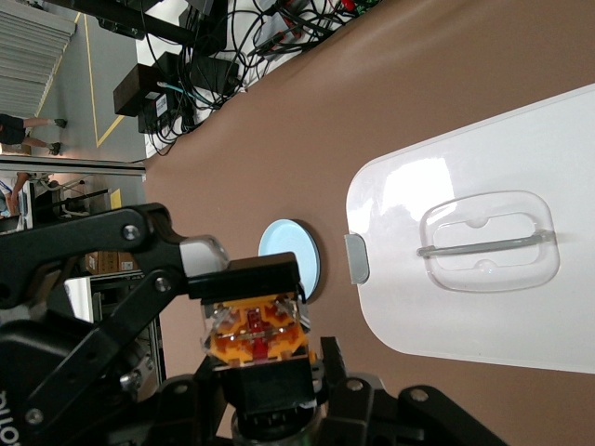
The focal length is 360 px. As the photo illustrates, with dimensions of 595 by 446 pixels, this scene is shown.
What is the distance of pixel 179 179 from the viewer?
43.79 inches

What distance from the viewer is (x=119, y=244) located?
0.12 metres

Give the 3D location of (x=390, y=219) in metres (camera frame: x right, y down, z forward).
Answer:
(0.107, -0.006, 0.424)

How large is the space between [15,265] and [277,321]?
0.09 metres

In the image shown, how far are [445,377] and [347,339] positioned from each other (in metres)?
0.19

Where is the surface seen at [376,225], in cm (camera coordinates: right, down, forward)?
(9.4, 0.1, 43.7)

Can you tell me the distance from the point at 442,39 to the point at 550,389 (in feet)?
1.63

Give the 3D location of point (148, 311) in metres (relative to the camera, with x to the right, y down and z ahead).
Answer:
(-0.050, 0.029, 0.119)

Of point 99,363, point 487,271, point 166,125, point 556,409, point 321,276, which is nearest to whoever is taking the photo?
point 99,363

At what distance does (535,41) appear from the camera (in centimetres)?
44.4

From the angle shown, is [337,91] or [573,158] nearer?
[573,158]

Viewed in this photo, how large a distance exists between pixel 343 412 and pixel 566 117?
1.070ft

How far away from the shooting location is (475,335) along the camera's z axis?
0.36 m

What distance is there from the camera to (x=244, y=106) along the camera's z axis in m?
0.86

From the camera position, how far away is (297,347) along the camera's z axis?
113mm

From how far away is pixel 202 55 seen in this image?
950mm

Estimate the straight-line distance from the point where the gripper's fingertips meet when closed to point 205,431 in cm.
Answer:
5.1

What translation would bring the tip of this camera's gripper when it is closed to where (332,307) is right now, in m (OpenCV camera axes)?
(0.073, 0.098, 0.525)

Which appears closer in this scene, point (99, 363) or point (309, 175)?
point (99, 363)

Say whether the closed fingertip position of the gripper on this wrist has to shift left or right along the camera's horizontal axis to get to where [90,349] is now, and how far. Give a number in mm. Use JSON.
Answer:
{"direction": "left", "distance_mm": 55}

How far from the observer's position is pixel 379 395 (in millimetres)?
118

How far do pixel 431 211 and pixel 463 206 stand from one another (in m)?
0.03

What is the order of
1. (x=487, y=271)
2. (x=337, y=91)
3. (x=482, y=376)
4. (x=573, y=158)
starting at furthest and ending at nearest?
(x=337, y=91) > (x=482, y=376) > (x=487, y=271) > (x=573, y=158)

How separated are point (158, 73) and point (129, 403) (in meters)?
1.14

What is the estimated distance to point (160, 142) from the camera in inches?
46.65

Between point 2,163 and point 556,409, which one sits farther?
point 2,163

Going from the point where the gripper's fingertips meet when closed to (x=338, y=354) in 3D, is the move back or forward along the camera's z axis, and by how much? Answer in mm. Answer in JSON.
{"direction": "back", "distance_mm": 22}
